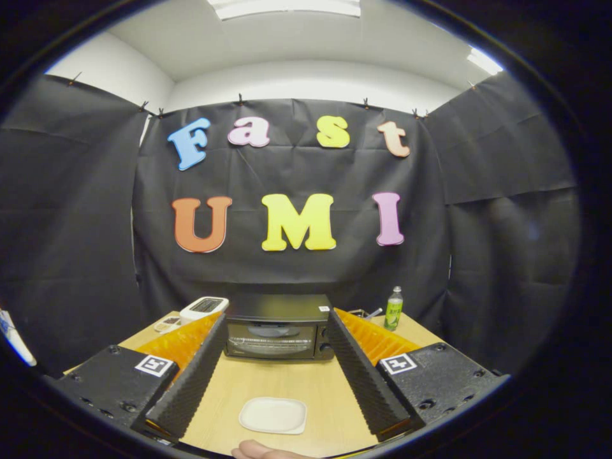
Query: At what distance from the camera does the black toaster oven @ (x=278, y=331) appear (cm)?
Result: 46.9 cm.
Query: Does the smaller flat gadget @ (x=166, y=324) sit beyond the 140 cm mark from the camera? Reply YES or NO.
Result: NO.
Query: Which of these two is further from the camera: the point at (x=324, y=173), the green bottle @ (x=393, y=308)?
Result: The point at (x=324, y=173).
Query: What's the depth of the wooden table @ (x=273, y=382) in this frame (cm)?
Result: 39.2 cm.
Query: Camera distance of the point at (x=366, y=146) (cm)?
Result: 112.2 cm.
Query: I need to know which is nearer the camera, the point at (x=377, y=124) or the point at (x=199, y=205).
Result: The point at (x=199, y=205).
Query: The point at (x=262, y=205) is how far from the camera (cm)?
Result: 99.0 cm.
